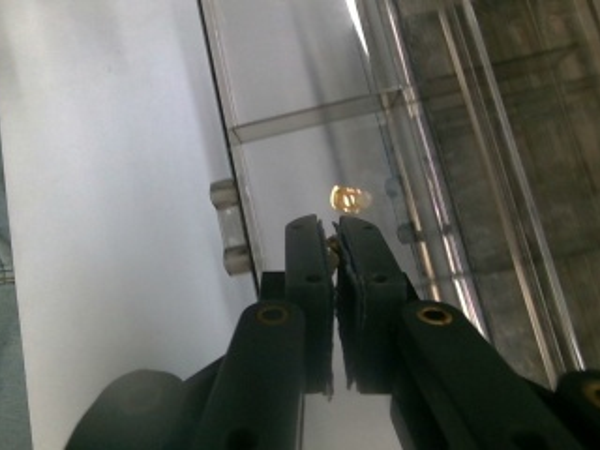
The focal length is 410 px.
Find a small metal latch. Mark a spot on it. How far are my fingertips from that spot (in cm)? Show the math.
Where the fingertips would meet: pixel (324, 248), depth ≈ 11.2 cm
Small metal latch: pixel (224, 197), depth ≈ 15.0 cm
Forward = object depth - fingertip depth = 15.0 - 11.2 = 3.8 cm
Right of the fingertips ≈ -3.4 cm
Down from the fingertips ≈ -1.6 cm
Total distance = sqrt(forward^2 + right^2 + down^2) = sqrt(3.8^2 + (-3.4)^2 + (-1.6)^2) = 5.3 cm
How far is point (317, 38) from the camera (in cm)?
24.4
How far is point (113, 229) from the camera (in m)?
0.23
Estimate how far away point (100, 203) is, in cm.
23.8
